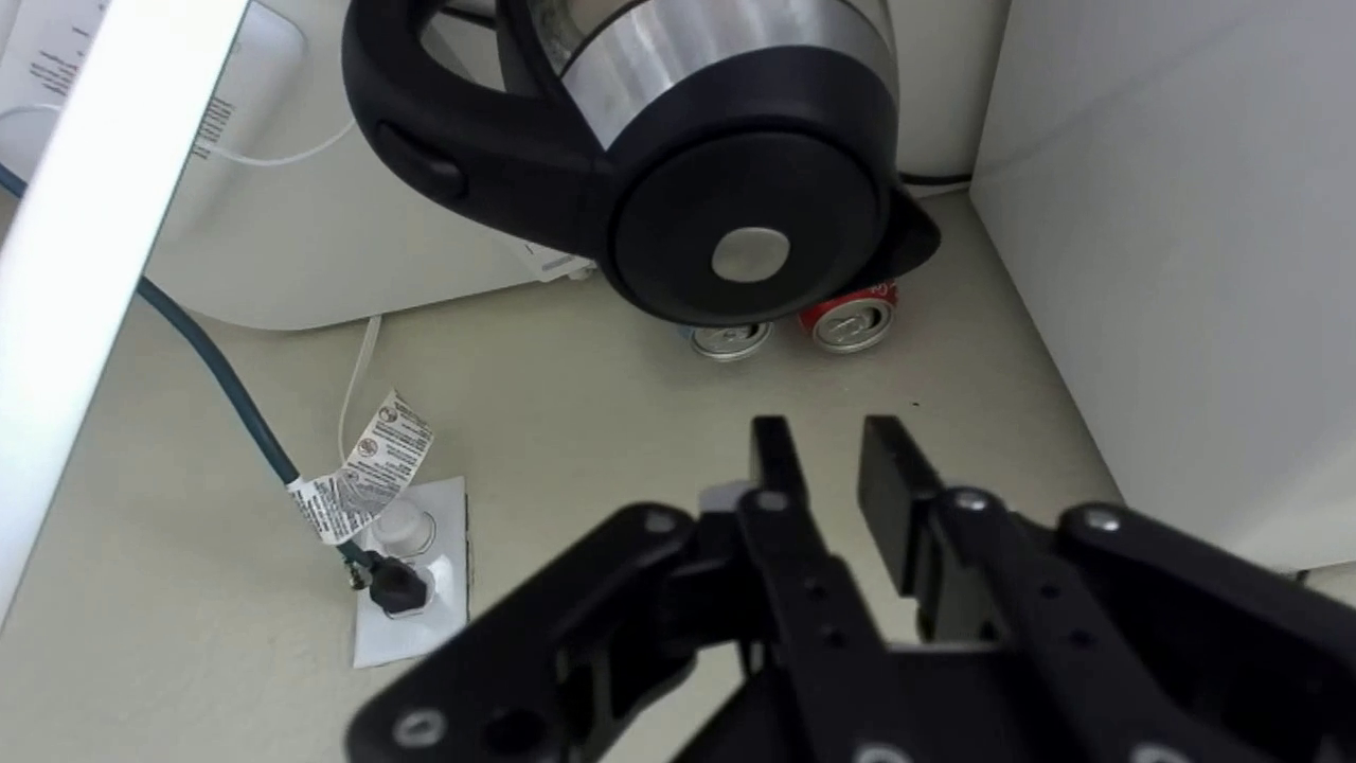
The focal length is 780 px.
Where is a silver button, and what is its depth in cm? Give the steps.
Pixel: (751, 255)
Edges: (712, 255), (787, 255)
Apparent span = 787 − 712 = 75 px
Real span ≈ 2.6 cm
Distance = focal length × real span / apparent span = 780 × 2.6 / 75 = 27.0 cm
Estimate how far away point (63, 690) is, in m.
0.476
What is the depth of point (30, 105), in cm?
40.1
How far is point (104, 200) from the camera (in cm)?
24.4
